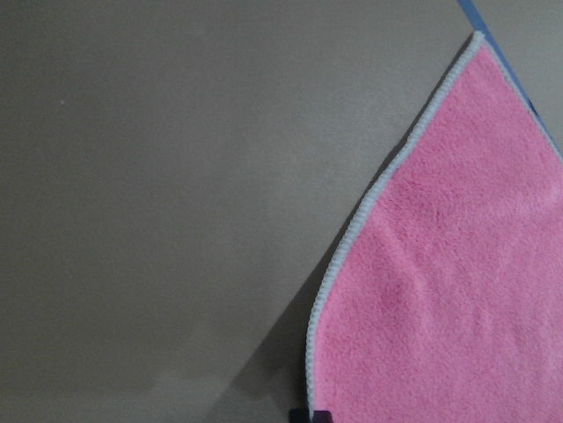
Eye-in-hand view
(1) depth check: the spot at pixel (x=63, y=269) vs the spot at pixel (x=249, y=329), which is farther
Solution: The spot at pixel (x=249, y=329).
(2) The spot at pixel (x=61, y=273) or the spot at pixel (x=198, y=196): which one is nearer the camera?
Solution: The spot at pixel (x=61, y=273).
(3) I want to know how far the spot at pixel (x=169, y=313) is from the camera.
Solution: Around 15.7 centimetres.
(4) If I'm looking through this camera, how far away is the spot at pixel (x=68, y=269)?
Solution: Around 14.2 centimetres.
(5) The spot at pixel (x=198, y=196) and the spot at pixel (x=169, y=313): distance?
Solution: Around 4.7 centimetres.
(6) how far away is the spot at pixel (x=390, y=115) from the camera in this shot
Solution: Around 20.7 centimetres.
(7) What's the distance between the spot at pixel (x=61, y=273) and the spot at pixel (x=249, y=329)?
Solution: Around 7.5 centimetres.
